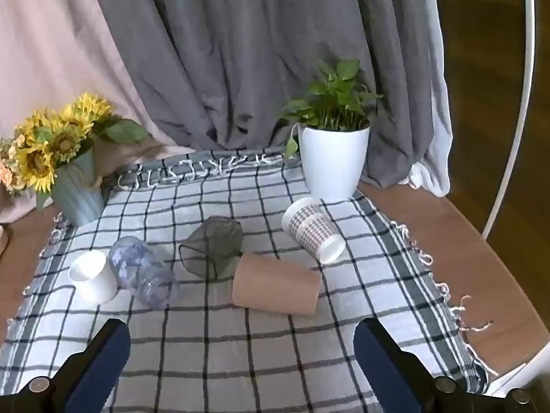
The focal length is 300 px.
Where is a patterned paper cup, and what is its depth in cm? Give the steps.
Pixel: (303, 222)
Endpoints: (290, 205), (342, 251)
Apparent size = sqrt((342 - 290)**2 + (251 - 205)**2) = 69 px
Real size ~ 10.9 cm
Distance = focal length * real size / apparent size = 300 * 10.9 / 69 = 47.4 cm
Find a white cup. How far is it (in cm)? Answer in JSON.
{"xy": [90, 273], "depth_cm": 44.4}
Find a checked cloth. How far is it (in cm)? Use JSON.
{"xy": [221, 386], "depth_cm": 32.7}
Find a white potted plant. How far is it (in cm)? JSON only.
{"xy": [336, 111], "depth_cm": 51.6}
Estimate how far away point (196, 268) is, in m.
0.48
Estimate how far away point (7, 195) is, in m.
0.71
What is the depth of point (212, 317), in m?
0.41
